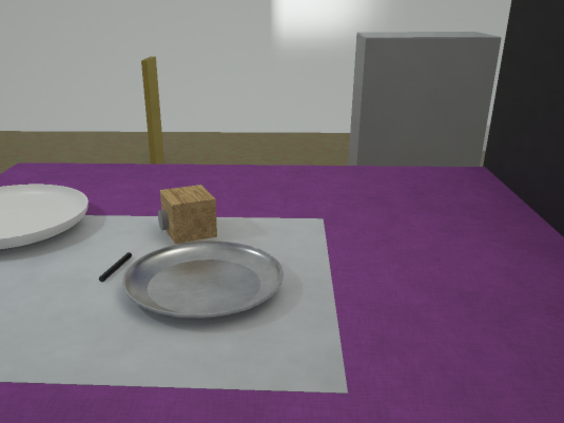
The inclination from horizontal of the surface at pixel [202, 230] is 90°.
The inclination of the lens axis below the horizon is 21°.
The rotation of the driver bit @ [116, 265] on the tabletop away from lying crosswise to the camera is 77°.
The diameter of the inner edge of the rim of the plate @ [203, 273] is 19 cm.
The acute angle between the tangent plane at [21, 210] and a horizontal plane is 2°.
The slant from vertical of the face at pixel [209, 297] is 90°.
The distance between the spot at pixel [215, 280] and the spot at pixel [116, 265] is 14 cm.
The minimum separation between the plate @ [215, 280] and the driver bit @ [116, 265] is 3 cm.
